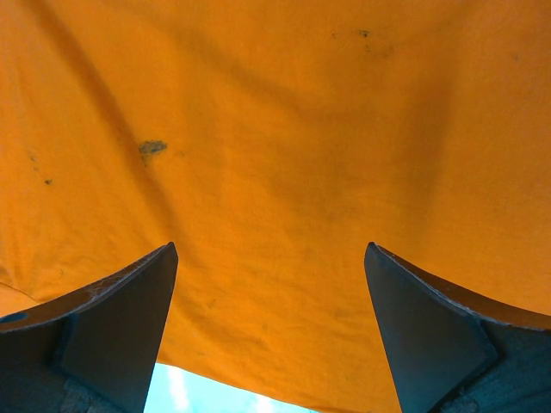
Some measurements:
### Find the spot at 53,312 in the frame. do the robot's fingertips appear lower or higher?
higher

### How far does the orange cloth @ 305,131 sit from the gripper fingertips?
0.078 metres

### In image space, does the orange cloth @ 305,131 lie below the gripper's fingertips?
no

